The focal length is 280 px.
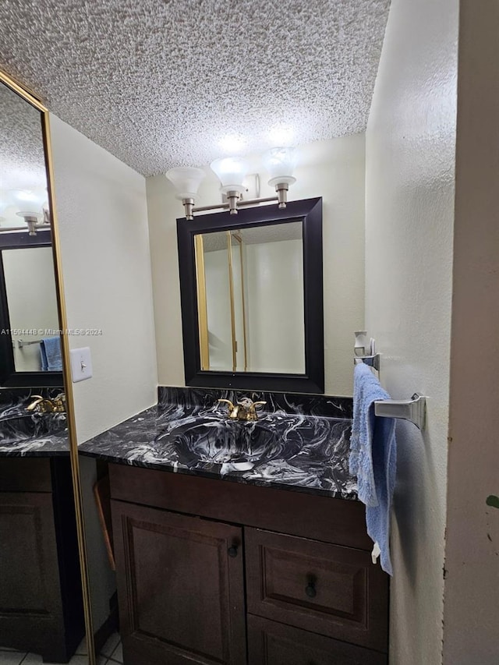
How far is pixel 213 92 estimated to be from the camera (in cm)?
91

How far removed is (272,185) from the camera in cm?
118

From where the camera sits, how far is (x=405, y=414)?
446 millimetres

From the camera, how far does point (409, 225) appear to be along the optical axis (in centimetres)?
51

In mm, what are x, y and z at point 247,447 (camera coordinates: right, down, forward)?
(-8, 484, 1187)

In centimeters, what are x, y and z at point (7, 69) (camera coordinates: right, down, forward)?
(-71, -77, 83)

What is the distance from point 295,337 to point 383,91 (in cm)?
87

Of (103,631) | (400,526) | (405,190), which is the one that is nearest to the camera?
(405,190)

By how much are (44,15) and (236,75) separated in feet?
1.58

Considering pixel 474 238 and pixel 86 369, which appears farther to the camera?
pixel 86 369

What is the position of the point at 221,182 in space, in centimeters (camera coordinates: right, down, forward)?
(-12, -64, 120)

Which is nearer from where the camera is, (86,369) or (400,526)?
(400,526)

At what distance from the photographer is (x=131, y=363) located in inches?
53.0

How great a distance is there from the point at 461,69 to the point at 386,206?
1.44 ft

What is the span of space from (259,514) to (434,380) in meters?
0.71

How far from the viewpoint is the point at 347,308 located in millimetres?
1212

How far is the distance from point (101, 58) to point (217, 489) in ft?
4.26

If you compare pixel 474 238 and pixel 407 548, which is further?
pixel 407 548

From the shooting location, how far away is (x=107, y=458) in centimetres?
98

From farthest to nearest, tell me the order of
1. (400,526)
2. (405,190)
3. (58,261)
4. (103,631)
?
(103,631)
(58,261)
(400,526)
(405,190)

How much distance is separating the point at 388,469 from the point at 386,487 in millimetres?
45

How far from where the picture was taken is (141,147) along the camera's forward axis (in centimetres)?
120

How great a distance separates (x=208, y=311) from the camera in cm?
140
